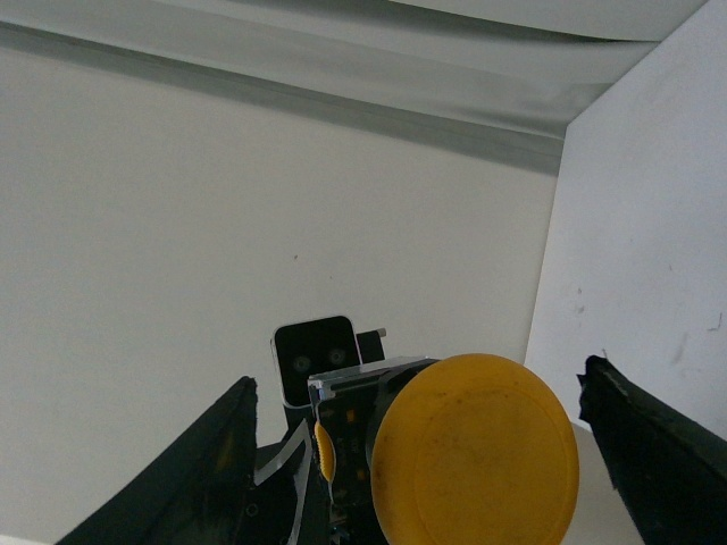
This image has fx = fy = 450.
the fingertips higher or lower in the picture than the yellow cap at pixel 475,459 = higher
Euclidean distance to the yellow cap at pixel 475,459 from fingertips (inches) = 1.2
